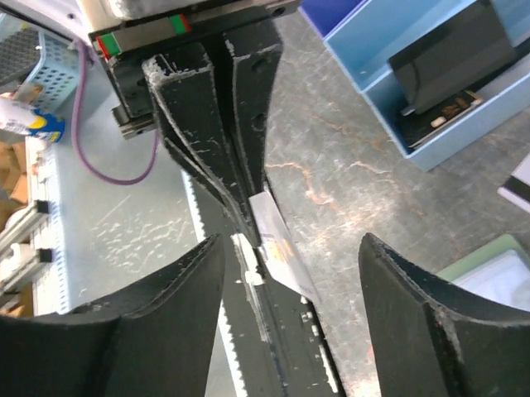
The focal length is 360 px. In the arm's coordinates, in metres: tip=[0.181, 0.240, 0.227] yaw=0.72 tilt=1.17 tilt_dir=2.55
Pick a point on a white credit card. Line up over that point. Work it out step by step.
White credit card: at (281, 248)
Going straight down, the gripper lands at: (418, 260)
Offset right in the picture ≈ -0.025 m
Offset up in the picture ≈ -0.001 m
Picture right, in the arm's axes = (cos(yaw), sin(yaw)) = (cos(0.72), sin(0.72)) = (0.752, 0.659)
Picture up, in the arm's axes = (-sin(yaw), cos(yaw)) = (-0.659, 0.752)
Move = offset right × picture right + offset up × picture up = -0.025 × (0.752, 0.659) + (-0.001) × (-0.659, 0.752) = (-0.018, -0.017) m
New position = tip + move = (0.181, 0.240) + (-0.018, -0.017) = (0.163, 0.223) m
Distance to move = √((-0.018)² + (-0.017)²) = 0.025 m
Lined up before moving (within 0.02 m)? 0.025 ≥ 0.02, so no
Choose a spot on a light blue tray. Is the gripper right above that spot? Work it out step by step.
Light blue tray: at (517, 97)
Going straight down, the gripper lands at: (418, 260)
Offset right in the picture ≈ 0.094 m
Offset up in the picture ≈ 0.119 m
Picture right, in the arm's axes = (cos(yaw), sin(yaw)) = (cos(0.72), sin(0.72)) = (0.752, 0.659)
Picture up, in the arm's axes = (-sin(yaw), cos(yaw)) = (-0.659, 0.752)
Move = offset right × picture right + offset up × picture up = 0.094 × (0.752, 0.659) + 0.119 × (-0.659, 0.752) = (-0.008, 0.151) m
New position = tip + move = (0.181, 0.240) + (-0.008, 0.151) = (0.173, 0.391) m
Distance to move = √((-0.008)² + 0.151²) = 0.151 m
Lined up (within 0.02 m)? 0.151 ≥ 0.02, so no
